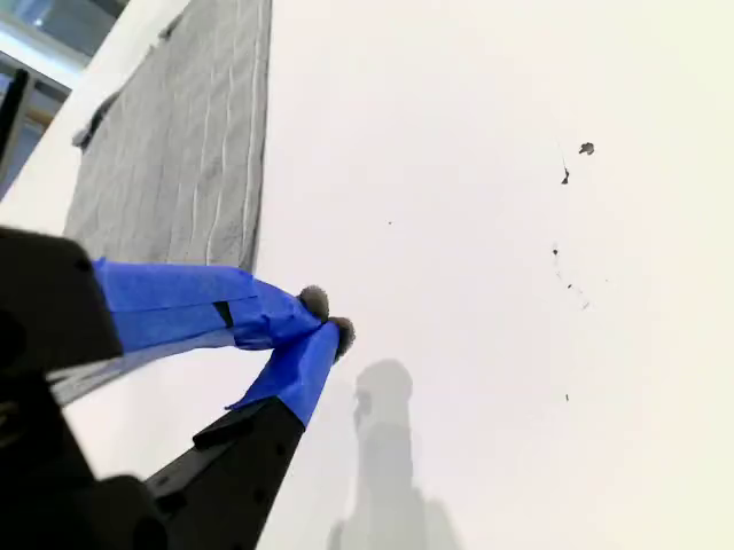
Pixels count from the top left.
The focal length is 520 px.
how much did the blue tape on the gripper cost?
can't tell from a photo
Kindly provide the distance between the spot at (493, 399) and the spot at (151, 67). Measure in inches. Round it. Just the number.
18
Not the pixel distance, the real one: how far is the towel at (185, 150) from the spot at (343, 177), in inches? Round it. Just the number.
7
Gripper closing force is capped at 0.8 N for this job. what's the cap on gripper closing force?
0.8 N
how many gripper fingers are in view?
two
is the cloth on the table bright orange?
no, it's grey
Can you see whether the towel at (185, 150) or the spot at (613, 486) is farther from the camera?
towel at (185, 150)
